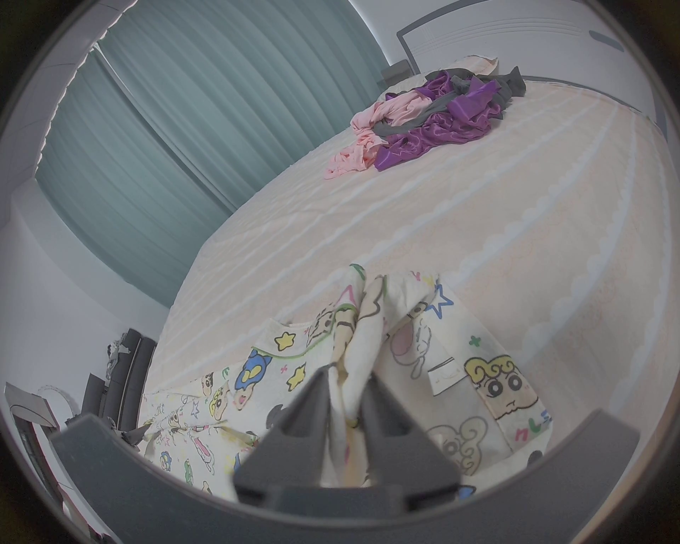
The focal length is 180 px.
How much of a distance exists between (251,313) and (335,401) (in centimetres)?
23.2

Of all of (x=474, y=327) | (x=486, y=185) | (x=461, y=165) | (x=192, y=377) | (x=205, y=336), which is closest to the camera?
(x=474, y=327)

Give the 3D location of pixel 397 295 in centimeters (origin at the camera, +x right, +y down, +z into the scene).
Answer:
(3.8, 1.5, 11.6)

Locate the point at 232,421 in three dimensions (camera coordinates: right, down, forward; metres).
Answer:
(-0.096, 0.133, 0.121)

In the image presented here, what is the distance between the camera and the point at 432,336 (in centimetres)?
11.9

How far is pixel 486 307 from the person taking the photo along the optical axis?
109 millimetres

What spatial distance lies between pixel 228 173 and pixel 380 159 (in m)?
1.406

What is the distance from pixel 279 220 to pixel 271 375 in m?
0.369

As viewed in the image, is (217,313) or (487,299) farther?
(217,313)

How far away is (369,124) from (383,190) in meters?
0.279

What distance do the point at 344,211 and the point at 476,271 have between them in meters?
0.214

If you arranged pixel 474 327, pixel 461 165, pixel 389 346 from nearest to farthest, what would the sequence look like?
pixel 474 327 < pixel 389 346 < pixel 461 165

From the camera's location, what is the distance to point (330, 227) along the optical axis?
0.280 metres

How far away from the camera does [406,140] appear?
1.002 ft

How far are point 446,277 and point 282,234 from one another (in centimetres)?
32.0

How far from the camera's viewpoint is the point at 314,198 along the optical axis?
0.394 metres

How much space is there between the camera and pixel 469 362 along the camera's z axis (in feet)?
0.313

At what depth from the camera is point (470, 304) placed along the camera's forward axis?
116mm

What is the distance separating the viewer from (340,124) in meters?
1.202

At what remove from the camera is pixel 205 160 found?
3.487 feet

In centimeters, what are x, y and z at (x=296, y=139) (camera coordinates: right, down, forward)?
(-32.4, -101.3, 118.8)

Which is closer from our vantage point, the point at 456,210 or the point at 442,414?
the point at 442,414
